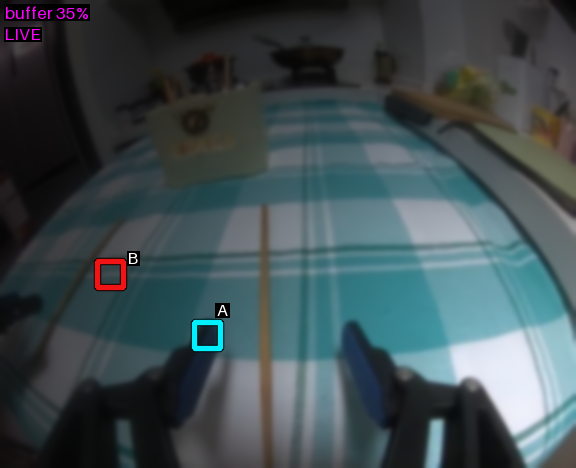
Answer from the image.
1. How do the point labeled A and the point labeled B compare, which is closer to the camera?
The point labeled A.
